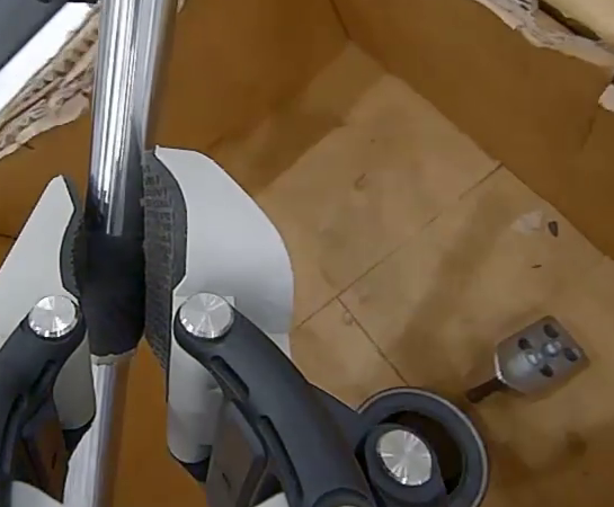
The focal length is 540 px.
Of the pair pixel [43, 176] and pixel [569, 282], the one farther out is pixel [569, 282].
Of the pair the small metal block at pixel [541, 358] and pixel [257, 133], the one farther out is pixel [257, 133].
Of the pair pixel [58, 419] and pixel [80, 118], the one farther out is pixel [80, 118].
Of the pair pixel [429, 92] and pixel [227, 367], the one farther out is pixel [429, 92].
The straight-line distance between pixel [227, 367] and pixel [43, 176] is 21 cm.
